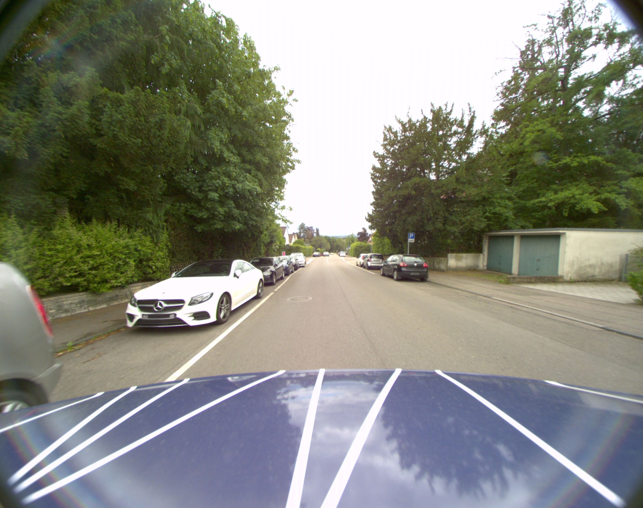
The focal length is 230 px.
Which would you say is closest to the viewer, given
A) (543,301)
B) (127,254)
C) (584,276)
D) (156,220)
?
(127,254)

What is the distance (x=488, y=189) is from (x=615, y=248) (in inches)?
233

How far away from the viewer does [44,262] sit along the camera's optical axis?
4795 millimetres

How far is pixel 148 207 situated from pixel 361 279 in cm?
1075

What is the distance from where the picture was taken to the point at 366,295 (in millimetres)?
8692

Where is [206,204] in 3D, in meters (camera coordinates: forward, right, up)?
(9.64, -4.97, 2.24)

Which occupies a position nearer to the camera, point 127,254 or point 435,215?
point 127,254

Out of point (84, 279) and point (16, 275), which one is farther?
point (84, 279)

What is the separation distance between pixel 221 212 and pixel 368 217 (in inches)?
642

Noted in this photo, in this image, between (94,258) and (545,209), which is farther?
(545,209)

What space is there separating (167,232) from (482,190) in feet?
55.9

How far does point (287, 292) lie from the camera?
989 cm

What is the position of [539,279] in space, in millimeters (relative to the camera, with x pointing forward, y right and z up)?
(10507, 10065, -1076)

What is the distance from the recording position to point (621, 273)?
1042 cm

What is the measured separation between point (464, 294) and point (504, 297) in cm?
122

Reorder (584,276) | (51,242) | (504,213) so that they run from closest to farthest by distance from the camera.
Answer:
(51,242) → (584,276) → (504,213)

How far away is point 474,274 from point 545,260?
11.5 feet

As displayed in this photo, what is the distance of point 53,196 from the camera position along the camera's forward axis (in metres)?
5.94

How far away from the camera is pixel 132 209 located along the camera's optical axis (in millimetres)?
7328

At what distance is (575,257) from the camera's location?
410 inches

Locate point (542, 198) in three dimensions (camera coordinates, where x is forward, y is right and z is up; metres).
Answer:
(15.79, 15.37, 4.05)

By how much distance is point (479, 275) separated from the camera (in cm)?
1405

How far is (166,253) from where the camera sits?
8.73 metres
